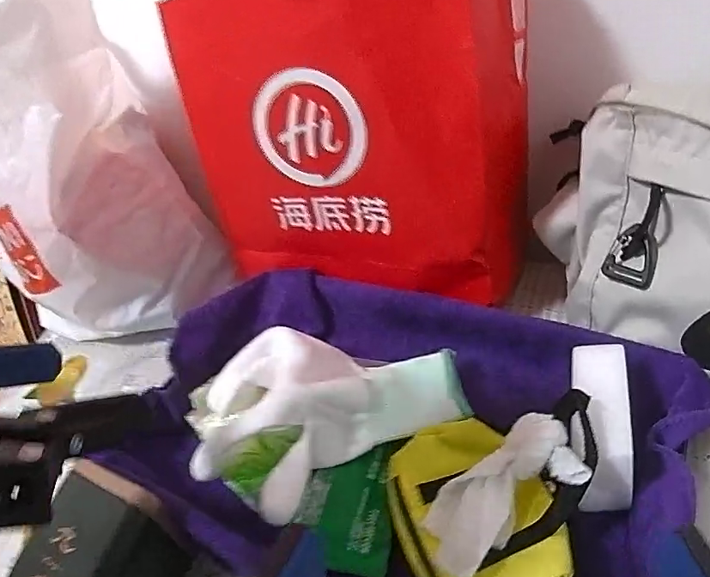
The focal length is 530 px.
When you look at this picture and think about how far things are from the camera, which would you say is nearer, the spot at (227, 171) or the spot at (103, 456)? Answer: the spot at (103, 456)
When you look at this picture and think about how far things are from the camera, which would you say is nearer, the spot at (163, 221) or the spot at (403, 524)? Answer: the spot at (403, 524)
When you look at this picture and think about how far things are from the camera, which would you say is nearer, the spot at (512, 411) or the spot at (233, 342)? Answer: the spot at (512, 411)
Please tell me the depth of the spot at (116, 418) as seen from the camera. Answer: 166mm
